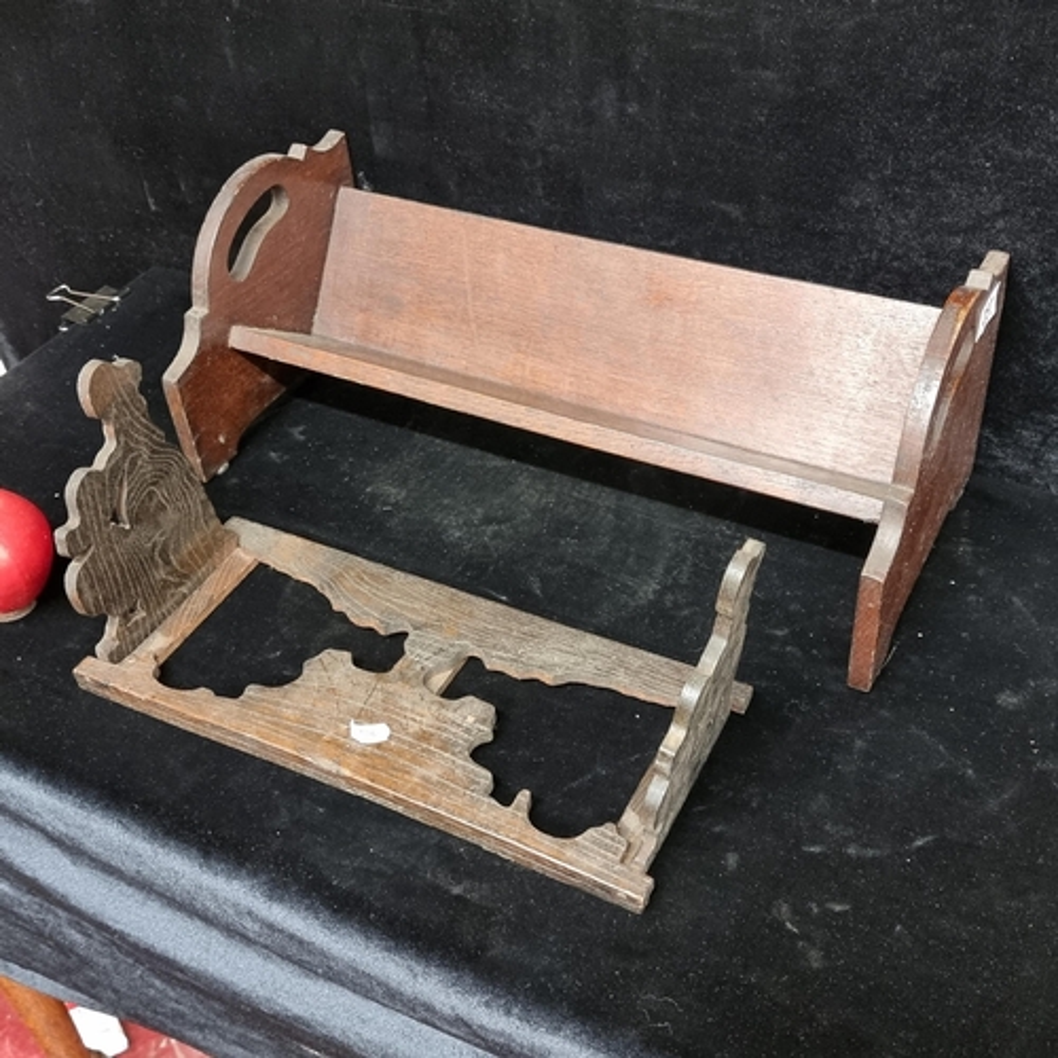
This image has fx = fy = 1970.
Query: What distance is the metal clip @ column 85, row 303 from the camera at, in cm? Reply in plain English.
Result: The metal clip @ column 85, row 303 has a depth from the camera of 134.8 centimeters.
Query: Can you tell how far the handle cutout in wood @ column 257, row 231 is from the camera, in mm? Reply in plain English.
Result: The distance between the lens and the handle cutout in wood @ column 257, row 231 is 1159 millimeters.
